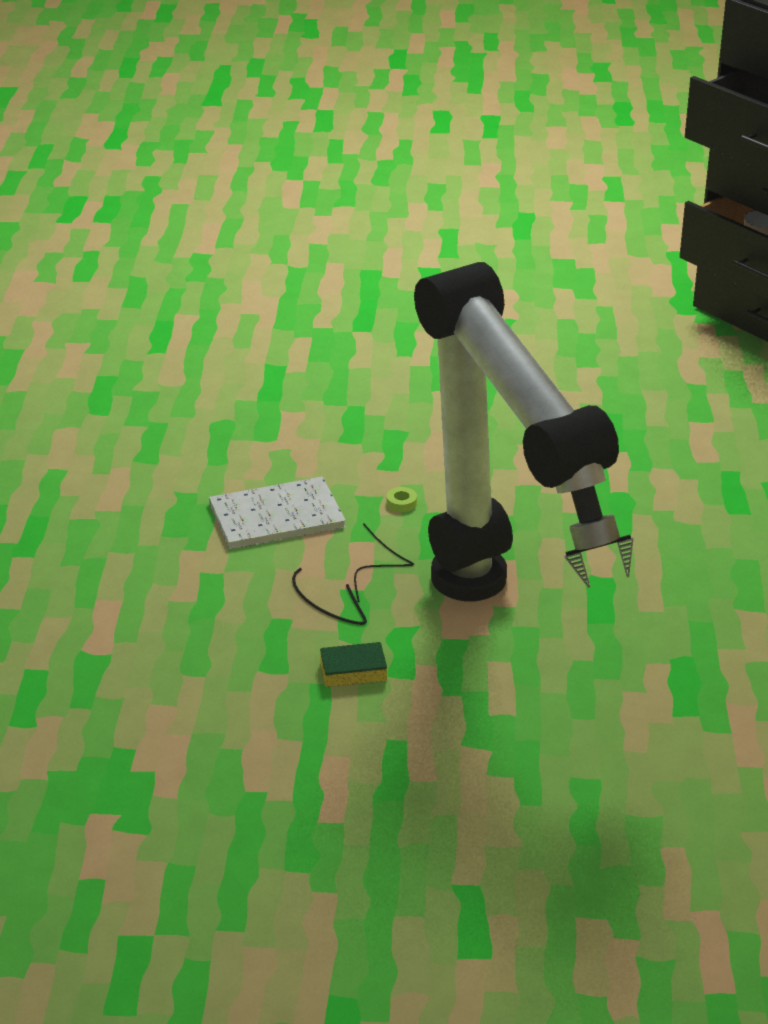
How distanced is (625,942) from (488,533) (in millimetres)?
901

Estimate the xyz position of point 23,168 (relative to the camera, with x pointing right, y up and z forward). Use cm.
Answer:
(-95.4, 90.9, 516.6)

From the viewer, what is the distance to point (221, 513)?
3855 millimetres

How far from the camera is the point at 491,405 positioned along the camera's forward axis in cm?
421.5

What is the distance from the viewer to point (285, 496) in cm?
390.3

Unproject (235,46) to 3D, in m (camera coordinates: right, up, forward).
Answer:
(-0.445, 1.396, 5.852)

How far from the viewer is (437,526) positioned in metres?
3.624

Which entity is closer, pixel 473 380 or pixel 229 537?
pixel 473 380

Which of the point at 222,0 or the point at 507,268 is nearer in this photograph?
the point at 507,268

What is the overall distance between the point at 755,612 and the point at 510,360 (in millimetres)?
731

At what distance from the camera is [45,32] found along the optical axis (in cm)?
593.9

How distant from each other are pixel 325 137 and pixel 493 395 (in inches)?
54.49

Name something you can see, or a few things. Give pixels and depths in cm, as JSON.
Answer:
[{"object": "sponge", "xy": [353, 664], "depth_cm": 345.3}]

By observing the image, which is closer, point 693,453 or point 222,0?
point 693,453

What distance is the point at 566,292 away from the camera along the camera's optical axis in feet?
15.171

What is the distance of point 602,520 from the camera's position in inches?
126.97

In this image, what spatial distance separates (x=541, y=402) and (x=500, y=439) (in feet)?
2.809

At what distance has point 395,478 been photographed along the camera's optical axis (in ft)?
13.082
